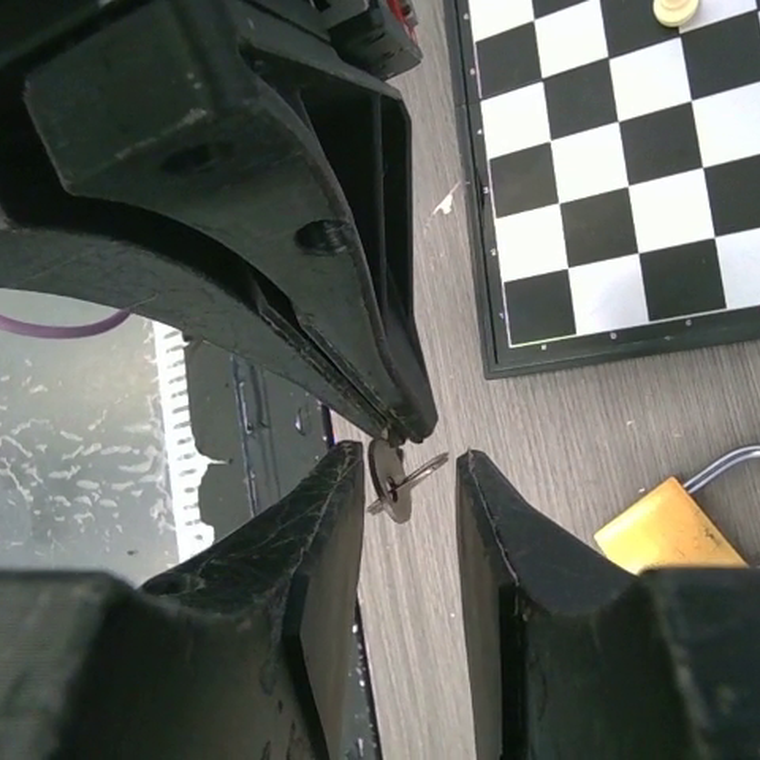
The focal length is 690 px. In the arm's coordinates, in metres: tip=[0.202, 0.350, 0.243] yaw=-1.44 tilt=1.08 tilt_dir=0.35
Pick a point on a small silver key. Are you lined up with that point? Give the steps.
Small silver key: at (391, 482)
Going straight down, the gripper lands at: (585, 477)
Offset right in the picture ≈ -0.005 m
Offset up in the picture ≈ -0.004 m
Picture right, in the arm's axes = (cos(yaw), sin(yaw)) = (cos(-1.44), sin(-1.44)) = (0.130, -0.991)
Picture up, in the arm's axes = (-sin(yaw), cos(yaw)) = (0.991, 0.130)
Move = offset right × picture right + offset up × picture up = -0.005 × (0.130, -0.991) + (-0.004) × (0.991, 0.130) = (-0.005, 0.004) m
Goal = tip + move = (0.202, 0.350) + (-0.005, 0.004) = (0.197, 0.354) m
Distance to move = √((-0.005)² + 0.004²) = 0.006 m
Lined up (within 0.02 m)? 0.006 < 0.02, so yes
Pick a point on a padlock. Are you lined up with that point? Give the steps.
Padlock: at (662, 534)
Going straight down, the gripper lands at: (585, 477)
Offset right in the picture ≈ 0.039 m
Offset up in the picture ≈ -0.027 m
Picture right, in the arm's axes = (cos(yaw), sin(yaw)) = (cos(-1.44), sin(-1.44)) = (0.130, -0.991)
Picture up, in the arm's axes = (-sin(yaw), cos(yaw)) = (0.991, 0.130)
Move = offset right × picture right + offset up × picture up = 0.039 × (0.130, -0.991) + (-0.027) × (0.991, 0.130) = (-0.022, -0.042) m
Goal = tip + move = (0.202, 0.350) + (-0.022, -0.042) = (0.180, 0.308) m
Distance to move = √((-0.022)² + (-0.042)²) = 0.047 m
Lined up (within 0.02 m)? 0.047 ≥ 0.02, so no
